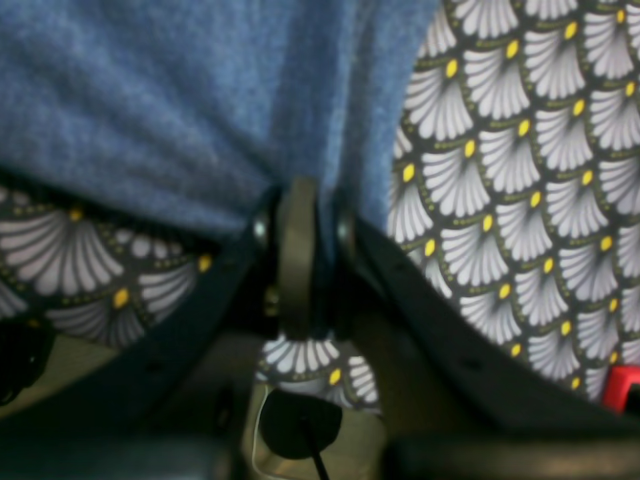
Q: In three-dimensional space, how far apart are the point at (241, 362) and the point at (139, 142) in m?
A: about 0.065 m
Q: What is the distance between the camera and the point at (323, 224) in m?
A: about 0.104 m
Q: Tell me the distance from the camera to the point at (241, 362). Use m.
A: about 0.079 m
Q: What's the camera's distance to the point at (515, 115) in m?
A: about 0.139 m
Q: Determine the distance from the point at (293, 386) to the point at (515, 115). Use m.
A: about 0.131 m
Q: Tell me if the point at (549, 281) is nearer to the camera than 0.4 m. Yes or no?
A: yes
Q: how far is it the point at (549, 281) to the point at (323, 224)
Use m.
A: about 0.110 m
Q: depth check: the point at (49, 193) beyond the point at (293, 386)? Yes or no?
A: no
